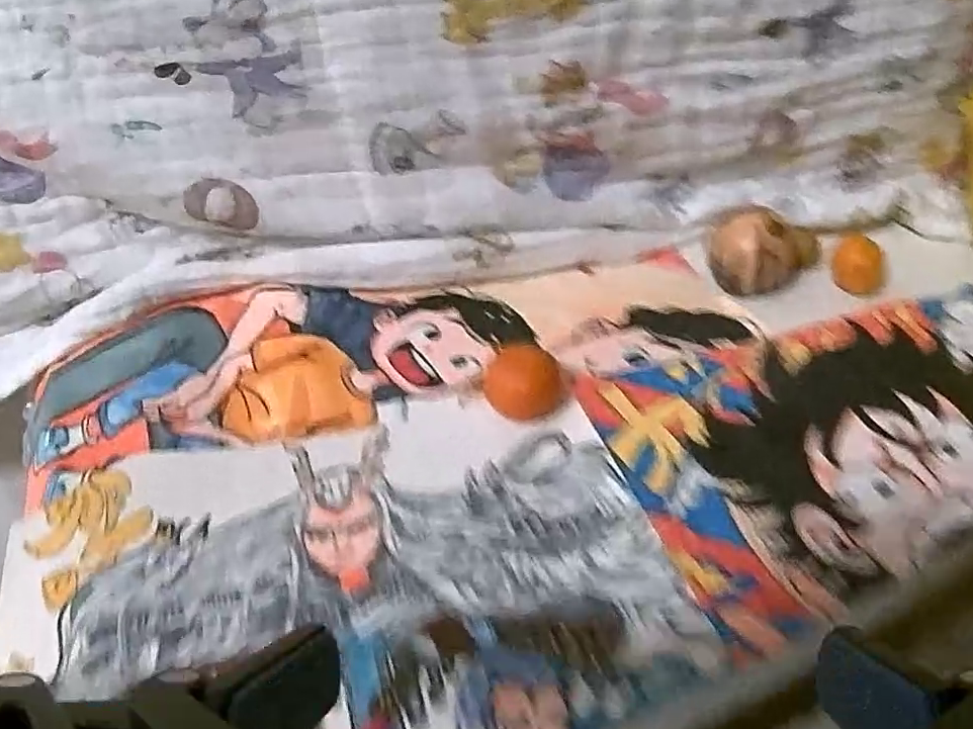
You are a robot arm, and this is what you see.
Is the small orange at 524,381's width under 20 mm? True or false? false
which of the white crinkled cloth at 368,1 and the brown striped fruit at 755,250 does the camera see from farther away the brown striped fruit
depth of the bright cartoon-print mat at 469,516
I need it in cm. roughly 28 cm
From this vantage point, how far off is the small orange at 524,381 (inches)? roughly 12 in
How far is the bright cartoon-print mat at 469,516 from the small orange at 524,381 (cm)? roughly 6 cm
